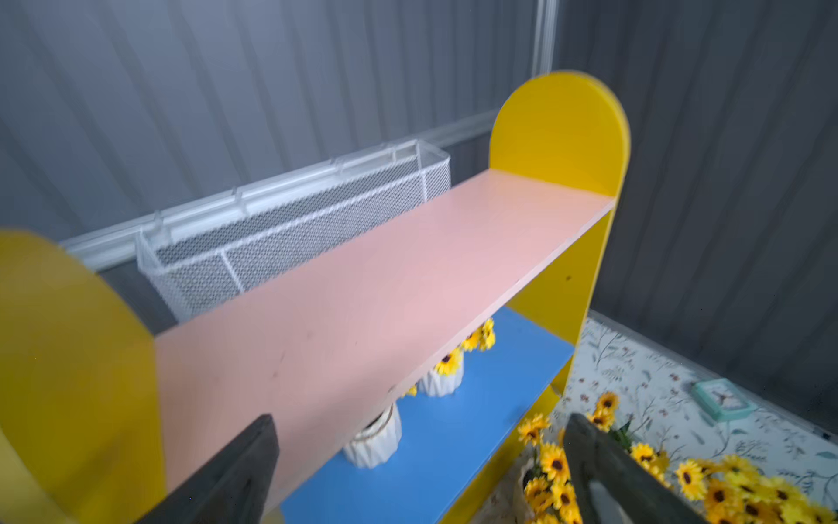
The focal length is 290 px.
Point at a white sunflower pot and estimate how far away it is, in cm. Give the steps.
Location: (373, 444)
Opposite edges: (352, 463), (400, 423)
Apparent span = sqrt((400 - 352)^2 + (463 - 423)^2) = 62 px
True span ≈ 8.1 cm
Depth = focal length * true span / apparent span = 290 * 8.1 / 62 = 37.9 cm
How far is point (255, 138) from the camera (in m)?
0.377
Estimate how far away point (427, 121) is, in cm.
54.3
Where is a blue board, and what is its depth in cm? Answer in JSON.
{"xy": [455, 428], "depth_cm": 43.9}
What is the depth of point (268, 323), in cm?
26.4
